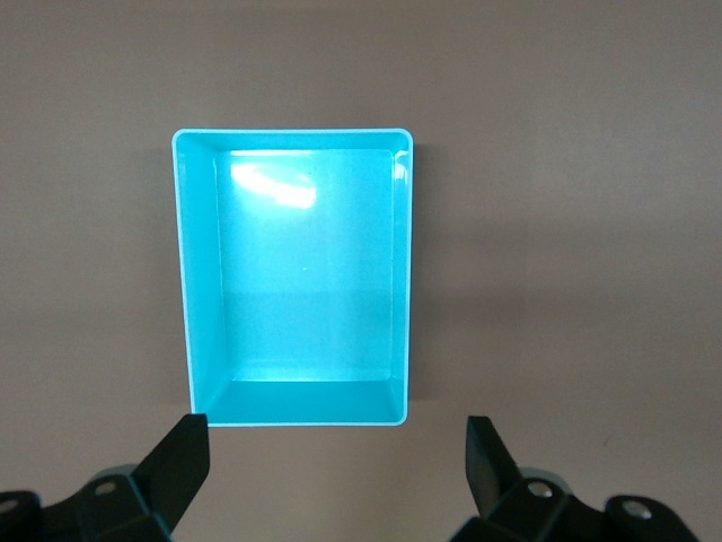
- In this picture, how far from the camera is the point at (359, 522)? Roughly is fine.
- 631 mm.
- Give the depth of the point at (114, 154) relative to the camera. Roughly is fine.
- 533 mm.
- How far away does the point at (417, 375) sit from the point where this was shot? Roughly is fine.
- 591 mm.
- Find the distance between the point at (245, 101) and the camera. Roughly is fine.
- 525 mm.
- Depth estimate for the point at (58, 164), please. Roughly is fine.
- 533 mm.
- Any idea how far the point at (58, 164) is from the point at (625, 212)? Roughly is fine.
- 714 mm.
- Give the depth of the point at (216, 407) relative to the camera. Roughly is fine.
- 522 mm.
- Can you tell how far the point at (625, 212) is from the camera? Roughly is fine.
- 557 mm.
